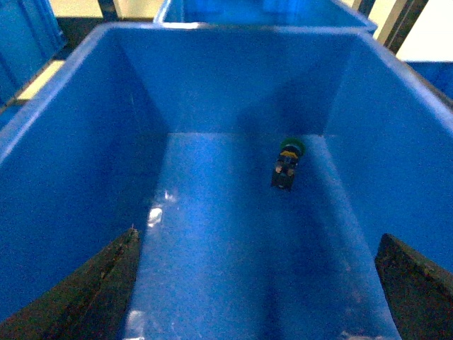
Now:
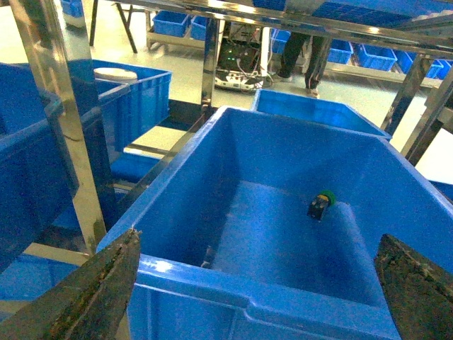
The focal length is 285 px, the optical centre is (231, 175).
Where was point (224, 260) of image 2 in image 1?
[148, 289]
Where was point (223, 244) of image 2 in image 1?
[147, 259]
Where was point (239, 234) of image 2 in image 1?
[171, 232]
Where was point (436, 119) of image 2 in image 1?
out of view
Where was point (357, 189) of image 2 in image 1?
[332, 116]
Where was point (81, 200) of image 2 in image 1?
out of view
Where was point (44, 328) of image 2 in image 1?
on the gripper
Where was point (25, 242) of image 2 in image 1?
out of view
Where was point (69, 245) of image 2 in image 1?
out of view
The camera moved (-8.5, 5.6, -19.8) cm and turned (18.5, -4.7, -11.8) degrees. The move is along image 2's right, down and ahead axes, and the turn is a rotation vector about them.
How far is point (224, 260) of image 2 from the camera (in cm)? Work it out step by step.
Match in image 1: (148, 289)
Lens distortion: small
Without the rotation = (148, 289) rotated by (-18.5, 4.7, 11.8) degrees = (124, 388)
Parallax in y = 388 - 260 = 128 px
Pixels from centre = 388 - 175 = 213 px
Depth = (focal length * move down - pixels from centre * move ahead) / parallax = (285 * 5.6 - 213 * (-19.8)) / 128 = (1596 - (-4217.4)) / 128 = 5813.4 / 128 = 45.4 cm
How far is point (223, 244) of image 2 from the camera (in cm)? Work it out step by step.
Match in image 1: (147, 259)
Lens distortion: small
Without the rotation = (147, 259) rotated by (-18.5, 4.7, 11.8) degrees = (134, 349)
Parallax in y = 349 - 244 = 105 px
Pixels from centre = 349 - 175 = 174 px
Depth = (focal length * move down - pixels from centre * move ahead) / parallax = (285 * 5.6 - 174 * (-19.8)) / 105 = (1596 - (-3445.2)) / 105 = 5041.2 / 105 = 48.0 cm
